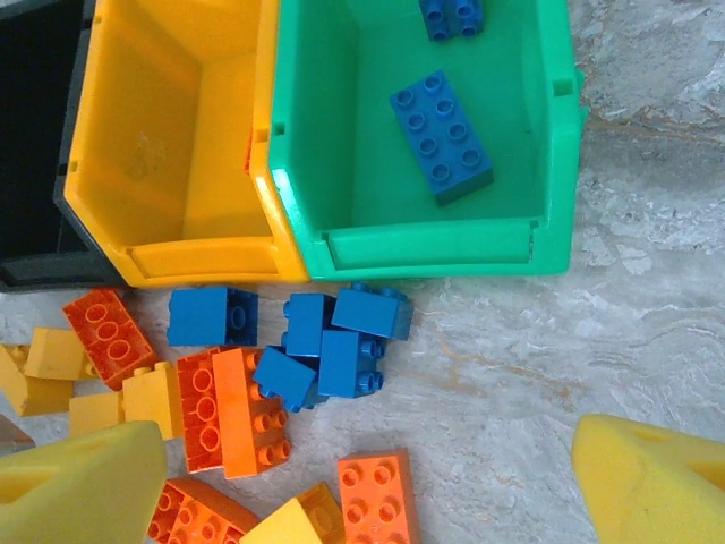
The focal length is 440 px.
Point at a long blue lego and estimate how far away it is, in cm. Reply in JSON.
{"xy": [442, 136], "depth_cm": 22.5}
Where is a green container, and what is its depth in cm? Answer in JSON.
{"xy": [431, 253], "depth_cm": 20.0}
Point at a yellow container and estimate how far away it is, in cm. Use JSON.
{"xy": [171, 255], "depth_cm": 24.3}
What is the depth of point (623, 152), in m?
0.216
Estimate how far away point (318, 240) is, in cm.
20.7
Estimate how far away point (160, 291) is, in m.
0.298
